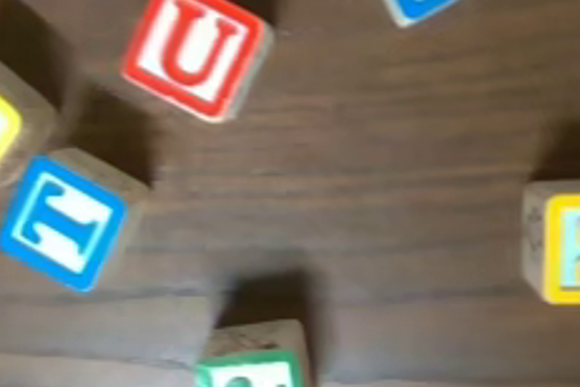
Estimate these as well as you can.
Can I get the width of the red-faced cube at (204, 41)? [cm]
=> Edge to edge, the red-faced cube at (204, 41) spans 3.3 cm.
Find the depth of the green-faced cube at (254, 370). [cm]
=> The distance from the camera to the green-faced cube at (254, 370) comes out to 23.6 cm.
